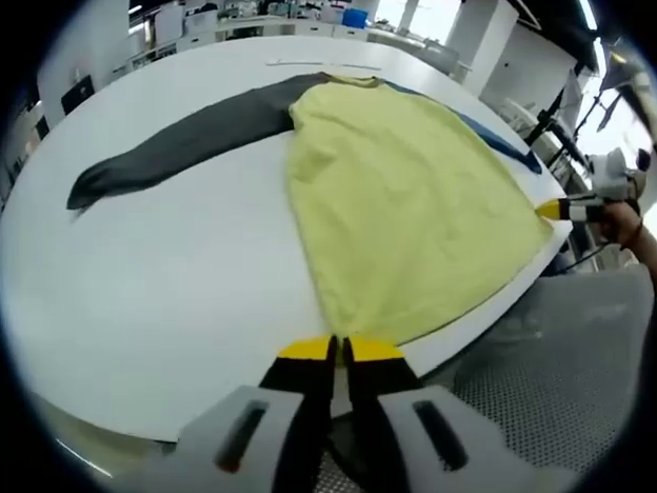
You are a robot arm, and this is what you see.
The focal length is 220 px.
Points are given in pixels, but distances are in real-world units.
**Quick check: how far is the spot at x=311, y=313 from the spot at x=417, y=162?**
19.7 centimetres.

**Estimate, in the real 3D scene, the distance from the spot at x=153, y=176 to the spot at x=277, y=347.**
20.3 centimetres.

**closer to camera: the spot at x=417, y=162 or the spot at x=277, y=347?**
The spot at x=277, y=347.

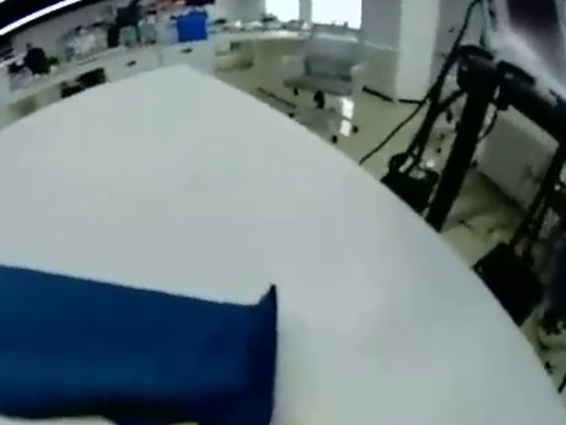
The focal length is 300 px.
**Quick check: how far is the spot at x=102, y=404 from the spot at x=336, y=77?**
252.0 centimetres.

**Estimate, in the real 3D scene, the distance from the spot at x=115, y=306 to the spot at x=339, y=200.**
17.9 centimetres.

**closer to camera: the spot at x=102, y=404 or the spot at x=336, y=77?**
The spot at x=102, y=404.

